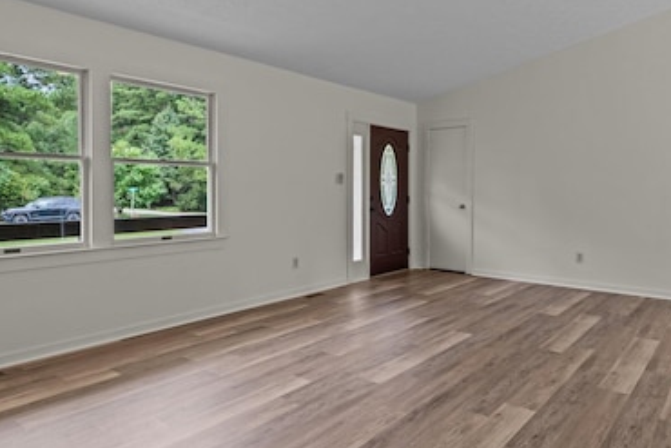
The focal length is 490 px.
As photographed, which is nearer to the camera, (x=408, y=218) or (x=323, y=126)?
(x=323, y=126)

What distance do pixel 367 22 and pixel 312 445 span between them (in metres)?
3.51

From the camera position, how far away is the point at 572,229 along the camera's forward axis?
5556mm

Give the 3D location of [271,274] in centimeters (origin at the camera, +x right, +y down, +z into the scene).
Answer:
(-63, 51, 529)

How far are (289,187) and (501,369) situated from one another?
305 cm

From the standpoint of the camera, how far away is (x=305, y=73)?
17.8 ft

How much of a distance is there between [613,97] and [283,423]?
491cm

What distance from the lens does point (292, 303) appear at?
204 inches

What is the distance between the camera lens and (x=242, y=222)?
4996 millimetres

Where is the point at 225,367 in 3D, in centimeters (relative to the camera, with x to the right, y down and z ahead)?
(-69, 93, 342)

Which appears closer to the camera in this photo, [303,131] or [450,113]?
[303,131]

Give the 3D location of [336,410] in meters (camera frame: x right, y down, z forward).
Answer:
(0.02, 0.99, 2.69)

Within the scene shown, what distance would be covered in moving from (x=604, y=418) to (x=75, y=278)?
365 cm

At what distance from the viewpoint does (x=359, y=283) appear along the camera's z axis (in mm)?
6180

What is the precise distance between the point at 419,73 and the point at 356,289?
2.69 metres

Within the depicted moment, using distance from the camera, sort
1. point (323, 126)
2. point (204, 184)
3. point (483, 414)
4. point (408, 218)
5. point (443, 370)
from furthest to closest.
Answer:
point (408, 218) > point (323, 126) > point (204, 184) > point (443, 370) > point (483, 414)

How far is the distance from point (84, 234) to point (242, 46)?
2057mm

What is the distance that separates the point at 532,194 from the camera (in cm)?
587

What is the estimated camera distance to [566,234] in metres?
5.60

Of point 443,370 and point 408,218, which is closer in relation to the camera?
point 443,370

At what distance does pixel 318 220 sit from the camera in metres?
5.76

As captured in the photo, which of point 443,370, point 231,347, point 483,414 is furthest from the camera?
point 231,347

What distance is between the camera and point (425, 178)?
279 inches
